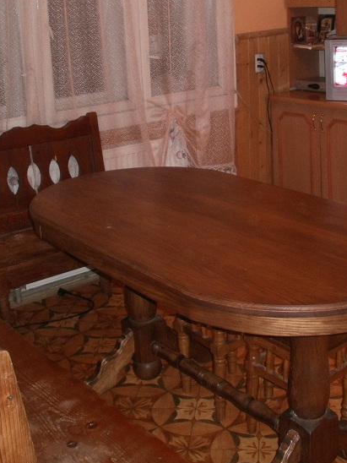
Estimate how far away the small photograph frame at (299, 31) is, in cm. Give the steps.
Edge pixels: (298, 16), (298, 43)
Real size ≈ 17.5 cm
Apparent size = 43 - 16 = 27 px
Focal length ≈ 680 px
Depth = focal length * real size / apparent size = 680 * 17.5 / 27 = 440.7 cm
